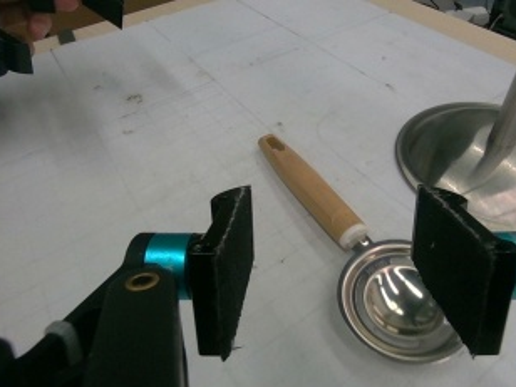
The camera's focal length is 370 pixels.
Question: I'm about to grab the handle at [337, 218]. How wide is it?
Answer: 0.9 inches

